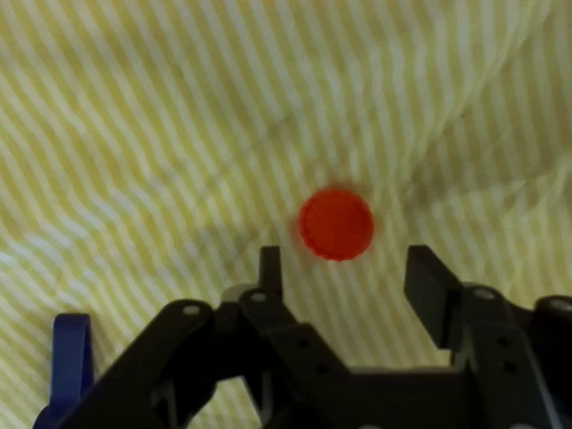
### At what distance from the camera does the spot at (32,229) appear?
17.9 cm

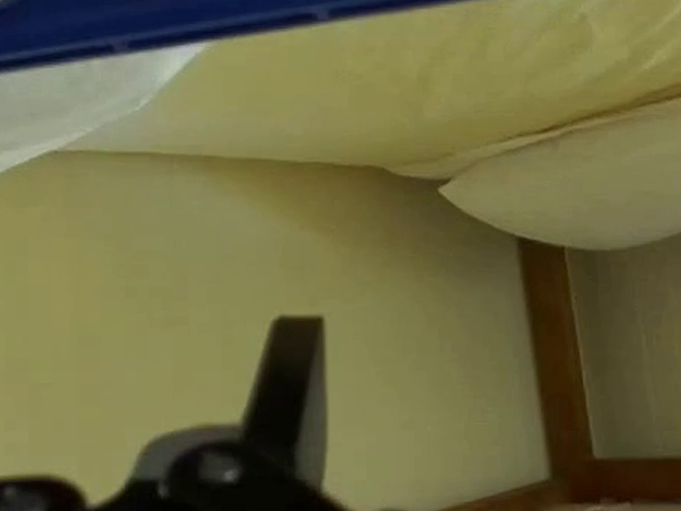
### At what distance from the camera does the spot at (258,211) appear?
174.0 cm

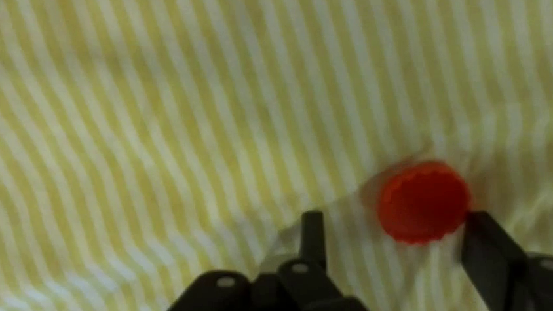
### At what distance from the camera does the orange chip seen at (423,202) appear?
15.7 cm

